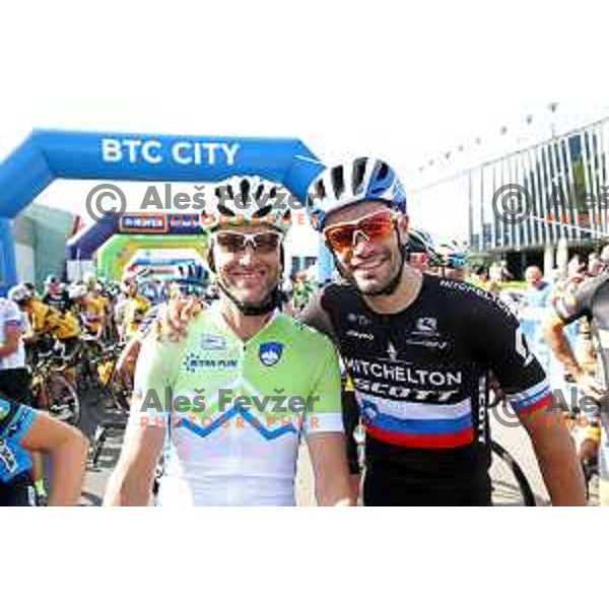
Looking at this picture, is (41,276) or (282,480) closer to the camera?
(282,480)

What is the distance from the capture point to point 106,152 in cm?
420

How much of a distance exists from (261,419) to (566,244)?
27.7ft

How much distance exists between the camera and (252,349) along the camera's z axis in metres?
1.84

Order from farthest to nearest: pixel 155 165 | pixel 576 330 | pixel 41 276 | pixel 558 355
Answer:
pixel 41 276 > pixel 576 330 > pixel 155 165 > pixel 558 355

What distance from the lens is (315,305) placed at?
2.16 m

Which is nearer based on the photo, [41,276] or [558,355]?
[558,355]

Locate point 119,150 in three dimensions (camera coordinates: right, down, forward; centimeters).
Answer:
(-118, -98, 415)

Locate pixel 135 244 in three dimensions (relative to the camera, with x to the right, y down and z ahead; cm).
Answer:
(-241, -86, 927)

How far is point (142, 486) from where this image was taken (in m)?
1.71

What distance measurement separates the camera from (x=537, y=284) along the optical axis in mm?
7523

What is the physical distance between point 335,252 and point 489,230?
4.69m

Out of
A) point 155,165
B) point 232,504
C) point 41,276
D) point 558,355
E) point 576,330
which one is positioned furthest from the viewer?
point 41,276

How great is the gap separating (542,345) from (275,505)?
20.5 feet

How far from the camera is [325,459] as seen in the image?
1.75 metres

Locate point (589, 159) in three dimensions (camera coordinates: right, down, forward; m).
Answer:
(2.89, -1.47, 6.59)

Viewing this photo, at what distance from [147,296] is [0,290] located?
307 cm

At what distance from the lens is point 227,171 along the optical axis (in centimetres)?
434

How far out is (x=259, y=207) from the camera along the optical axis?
1886 millimetres

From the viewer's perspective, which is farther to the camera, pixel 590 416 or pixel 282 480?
pixel 590 416

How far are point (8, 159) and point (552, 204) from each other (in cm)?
527

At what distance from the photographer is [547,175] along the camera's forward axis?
576 centimetres

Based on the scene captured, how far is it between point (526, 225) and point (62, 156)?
419 centimetres
